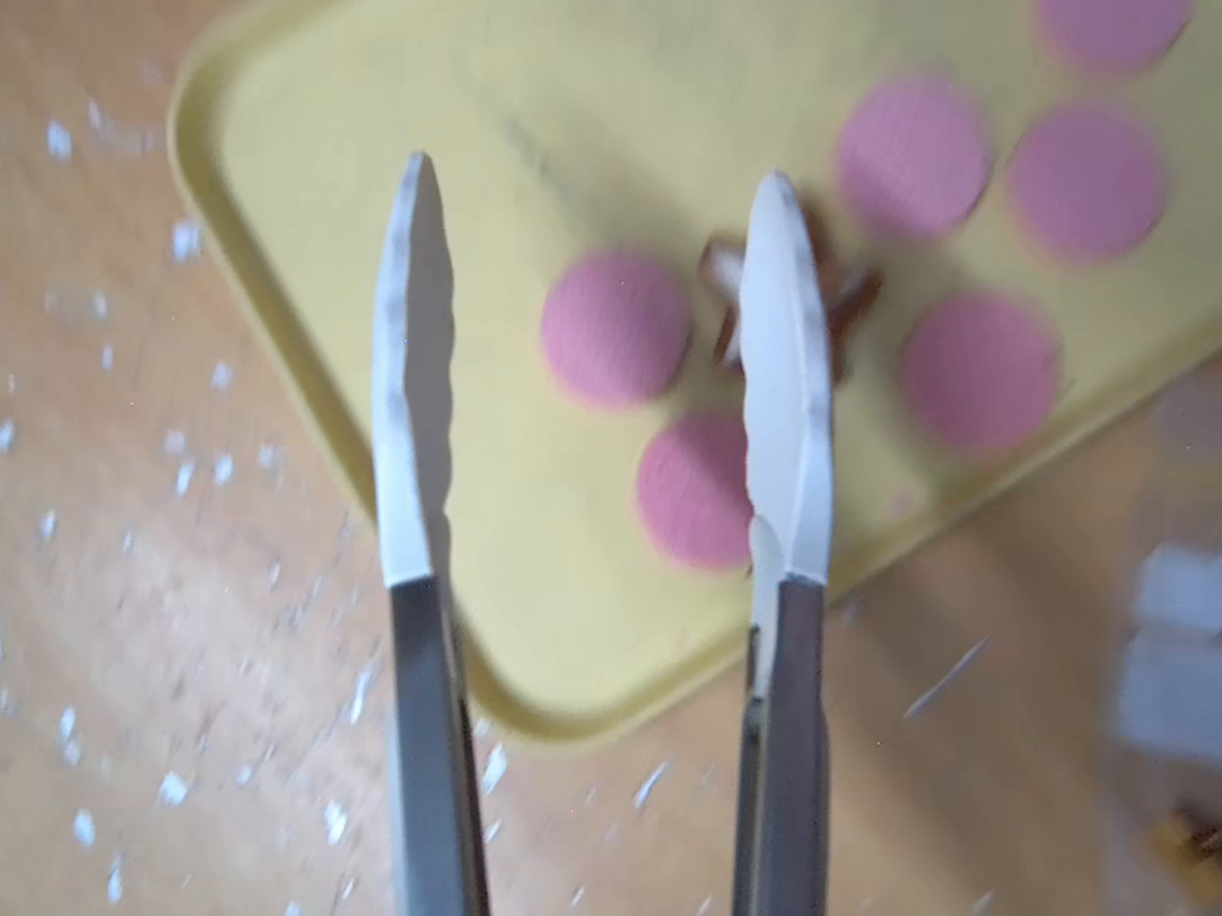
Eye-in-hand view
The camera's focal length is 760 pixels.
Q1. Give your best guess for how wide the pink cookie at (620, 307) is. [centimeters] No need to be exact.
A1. 4

